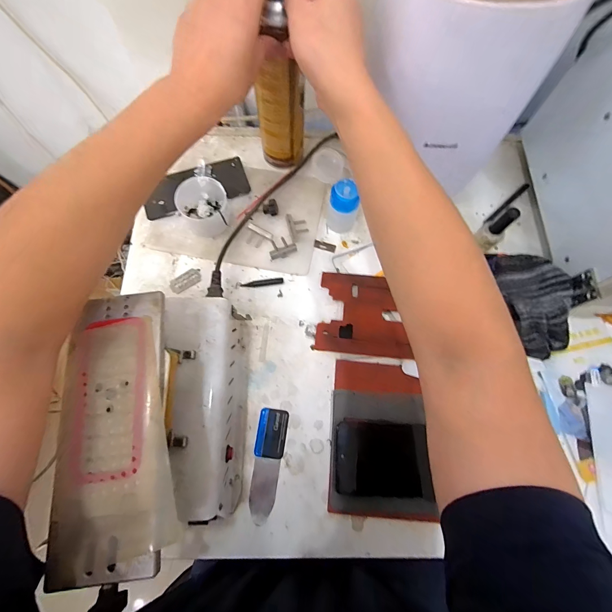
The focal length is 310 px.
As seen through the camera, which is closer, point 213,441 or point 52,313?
point 52,313

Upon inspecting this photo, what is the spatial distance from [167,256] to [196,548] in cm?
35.8

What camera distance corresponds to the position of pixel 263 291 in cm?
43.8

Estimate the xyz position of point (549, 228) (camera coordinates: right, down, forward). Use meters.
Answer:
(0.339, -0.107, 0.439)

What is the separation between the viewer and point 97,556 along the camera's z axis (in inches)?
8.38

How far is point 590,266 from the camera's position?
1.216ft

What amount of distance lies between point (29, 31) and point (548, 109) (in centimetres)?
87.2

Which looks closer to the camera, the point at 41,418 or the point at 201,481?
the point at 41,418

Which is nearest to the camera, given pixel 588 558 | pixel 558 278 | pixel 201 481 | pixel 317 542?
pixel 588 558

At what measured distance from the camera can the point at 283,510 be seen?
1.165 feet

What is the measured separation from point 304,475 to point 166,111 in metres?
0.383

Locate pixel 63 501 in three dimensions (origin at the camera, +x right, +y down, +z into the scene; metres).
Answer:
(-0.172, 0.139, 0.224)

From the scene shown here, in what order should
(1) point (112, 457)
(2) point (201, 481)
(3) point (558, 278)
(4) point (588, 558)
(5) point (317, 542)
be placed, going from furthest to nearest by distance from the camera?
(3) point (558, 278)
(5) point (317, 542)
(2) point (201, 481)
(1) point (112, 457)
(4) point (588, 558)

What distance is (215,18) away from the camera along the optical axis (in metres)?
0.255

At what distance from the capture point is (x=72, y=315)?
0.225m

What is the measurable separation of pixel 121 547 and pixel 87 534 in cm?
2.6

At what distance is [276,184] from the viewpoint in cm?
48.1

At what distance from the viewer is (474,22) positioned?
0.833ft

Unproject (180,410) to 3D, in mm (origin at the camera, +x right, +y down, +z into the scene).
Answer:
(-119, 100, 300)

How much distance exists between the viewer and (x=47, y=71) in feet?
2.057

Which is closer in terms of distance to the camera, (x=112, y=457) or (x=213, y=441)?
(x=112, y=457)

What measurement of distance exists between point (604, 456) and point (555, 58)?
0.430 meters

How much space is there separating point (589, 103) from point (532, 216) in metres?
0.147
